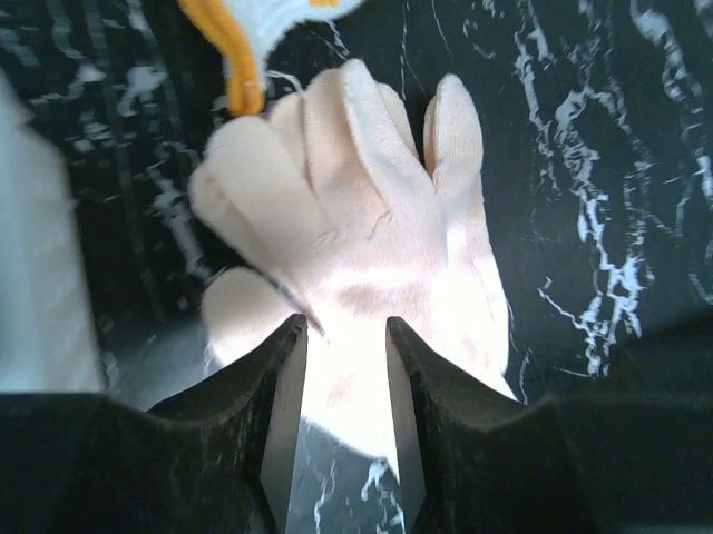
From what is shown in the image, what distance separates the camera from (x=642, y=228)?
0.276m

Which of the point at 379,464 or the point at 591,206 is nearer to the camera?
the point at 379,464

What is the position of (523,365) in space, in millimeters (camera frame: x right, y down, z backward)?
(102, 55, -255)

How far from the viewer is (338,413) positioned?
0.671 feet

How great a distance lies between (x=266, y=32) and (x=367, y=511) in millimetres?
232

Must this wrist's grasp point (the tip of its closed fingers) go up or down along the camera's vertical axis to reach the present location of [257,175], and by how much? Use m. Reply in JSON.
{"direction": "up", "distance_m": 0.057}

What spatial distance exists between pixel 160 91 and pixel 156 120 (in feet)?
0.037

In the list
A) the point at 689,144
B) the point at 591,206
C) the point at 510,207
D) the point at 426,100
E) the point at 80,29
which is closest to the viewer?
the point at 80,29

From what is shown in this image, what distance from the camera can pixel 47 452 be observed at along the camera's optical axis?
0.031 meters

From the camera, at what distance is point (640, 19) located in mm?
253

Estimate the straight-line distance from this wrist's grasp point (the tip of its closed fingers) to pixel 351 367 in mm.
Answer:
59

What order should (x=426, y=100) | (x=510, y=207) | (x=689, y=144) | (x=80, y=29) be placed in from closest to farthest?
(x=80, y=29)
(x=426, y=100)
(x=510, y=207)
(x=689, y=144)

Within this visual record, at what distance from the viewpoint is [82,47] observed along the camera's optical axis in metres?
0.158

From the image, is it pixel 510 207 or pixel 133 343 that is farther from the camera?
pixel 510 207

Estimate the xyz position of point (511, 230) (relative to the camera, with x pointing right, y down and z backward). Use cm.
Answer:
(9.0, -2.2, -23.9)

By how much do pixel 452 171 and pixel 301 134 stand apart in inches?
2.74

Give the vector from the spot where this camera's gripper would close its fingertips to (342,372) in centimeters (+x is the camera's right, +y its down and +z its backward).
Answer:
(-0.2, 2.8, -5.2)

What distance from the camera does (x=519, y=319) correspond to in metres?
0.249

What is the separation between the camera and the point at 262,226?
18.0 cm

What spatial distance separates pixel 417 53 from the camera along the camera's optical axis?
205mm

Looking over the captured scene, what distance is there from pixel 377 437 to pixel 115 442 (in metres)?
0.194

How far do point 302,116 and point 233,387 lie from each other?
0.129 metres

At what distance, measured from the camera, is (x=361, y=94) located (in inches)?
6.82

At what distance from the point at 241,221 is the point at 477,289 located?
4.67 inches

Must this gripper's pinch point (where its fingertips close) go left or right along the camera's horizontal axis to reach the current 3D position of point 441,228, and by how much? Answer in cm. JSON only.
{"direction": "right", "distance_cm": 4.3}

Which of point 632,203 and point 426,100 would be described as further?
point 632,203

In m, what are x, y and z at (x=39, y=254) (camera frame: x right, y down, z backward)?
(-0.113, -0.006, -0.158)
